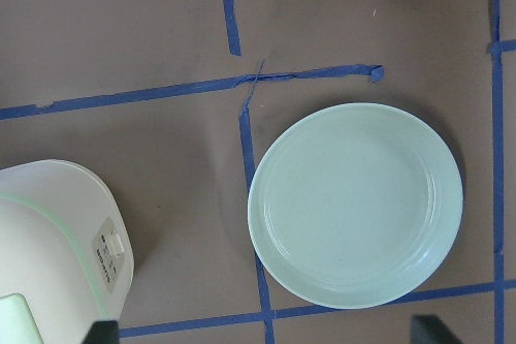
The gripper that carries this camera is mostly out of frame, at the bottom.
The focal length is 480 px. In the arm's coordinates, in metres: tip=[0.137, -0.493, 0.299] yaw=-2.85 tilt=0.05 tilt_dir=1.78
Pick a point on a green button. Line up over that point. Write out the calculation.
Green button: pixel (9, 315)
Where the gripper would land: (241, 170)
Error right in the picture ~ -0.143 m
Error up in the picture ~ -0.053 m
Picture right, in the arm's axes = (cos(yaw), sin(yaw)) = (cos(-2.85), sin(-2.85)) = (-0.958, -0.287)
Picture up, in the arm's axes = (-sin(yaw), cos(yaw)) = (0.287, -0.958)
Move = error right * picture right + error up * picture up = -0.143 * (-0.958, -0.287) + (-0.053) * (0.287, -0.958) = (0.122, 0.092) m
New position = tip + move = (0.137, -0.493) + (0.122, 0.092) = (0.259, -0.401) m
Distance to move = sqrt(0.122**2 + 0.092**2) = 0.153 m
Lined up to begin with (within 0.02 m)? 0.153 >= 0.02, so no
